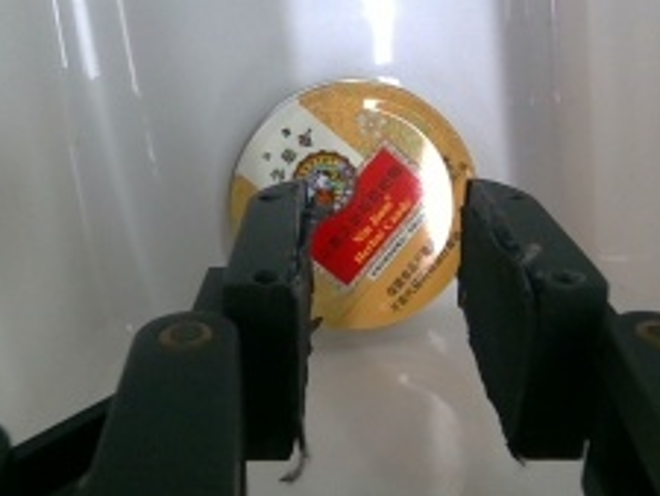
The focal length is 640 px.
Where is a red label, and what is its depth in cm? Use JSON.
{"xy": [353, 236], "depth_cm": 17.2}
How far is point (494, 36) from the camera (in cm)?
19.7
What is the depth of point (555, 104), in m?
0.20
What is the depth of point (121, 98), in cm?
18.7
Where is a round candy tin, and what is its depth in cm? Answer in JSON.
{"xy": [356, 136], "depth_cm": 16.9}
